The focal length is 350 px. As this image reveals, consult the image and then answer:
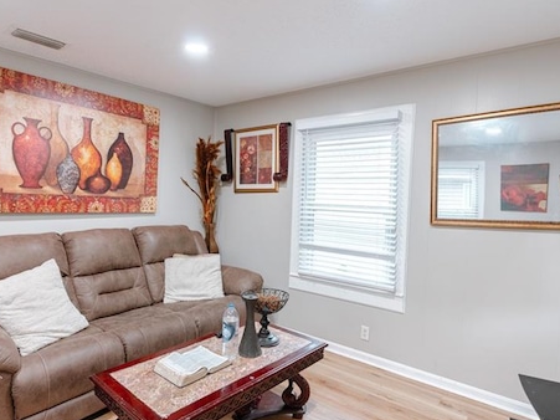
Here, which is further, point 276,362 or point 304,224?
point 304,224

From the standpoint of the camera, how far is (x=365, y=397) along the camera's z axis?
8.44ft

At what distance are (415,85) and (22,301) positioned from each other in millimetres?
3190

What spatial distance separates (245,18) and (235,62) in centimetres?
70

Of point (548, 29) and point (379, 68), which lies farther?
point (379, 68)

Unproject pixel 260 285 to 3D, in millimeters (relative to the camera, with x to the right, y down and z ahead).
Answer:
(-206, 721, 3375)

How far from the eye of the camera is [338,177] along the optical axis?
3.31m

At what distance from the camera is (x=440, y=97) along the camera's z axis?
280 cm

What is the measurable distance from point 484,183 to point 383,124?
35.0 inches

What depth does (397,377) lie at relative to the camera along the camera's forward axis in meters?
2.91

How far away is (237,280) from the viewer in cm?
334

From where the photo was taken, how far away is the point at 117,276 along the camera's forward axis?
9.29 ft

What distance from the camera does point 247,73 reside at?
9.84 feet

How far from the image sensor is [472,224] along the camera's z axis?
106 inches

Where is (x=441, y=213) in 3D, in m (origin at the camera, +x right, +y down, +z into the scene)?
(1.18, 0.02, 2.79)

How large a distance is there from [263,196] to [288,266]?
0.77 m

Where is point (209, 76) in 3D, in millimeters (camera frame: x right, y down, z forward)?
(-631, -1166, 3039)

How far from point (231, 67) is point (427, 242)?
208cm

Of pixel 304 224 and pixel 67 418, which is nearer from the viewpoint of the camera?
pixel 67 418

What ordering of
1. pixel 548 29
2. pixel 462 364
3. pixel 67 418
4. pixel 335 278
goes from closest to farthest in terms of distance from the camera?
1. pixel 67 418
2. pixel 548 29
3. pixel 462 364
4. pixel 335 278

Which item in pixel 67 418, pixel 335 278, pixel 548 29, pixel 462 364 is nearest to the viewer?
pixel 67 418

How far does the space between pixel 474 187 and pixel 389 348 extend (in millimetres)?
1425

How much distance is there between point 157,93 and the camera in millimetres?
3489
